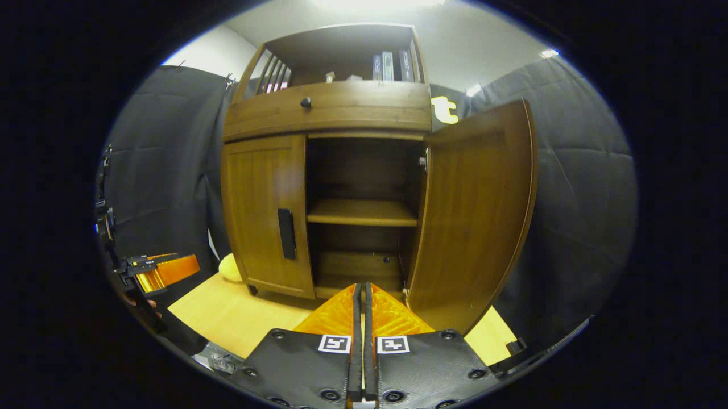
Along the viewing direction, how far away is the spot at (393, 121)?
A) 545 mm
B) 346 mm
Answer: B
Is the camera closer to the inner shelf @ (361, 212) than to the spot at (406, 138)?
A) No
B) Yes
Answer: A
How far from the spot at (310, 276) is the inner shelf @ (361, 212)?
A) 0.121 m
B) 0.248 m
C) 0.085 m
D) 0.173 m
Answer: B
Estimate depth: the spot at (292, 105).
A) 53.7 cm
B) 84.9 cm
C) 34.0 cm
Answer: C
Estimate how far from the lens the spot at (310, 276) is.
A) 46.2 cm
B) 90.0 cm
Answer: A
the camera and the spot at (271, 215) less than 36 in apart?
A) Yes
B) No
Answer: A
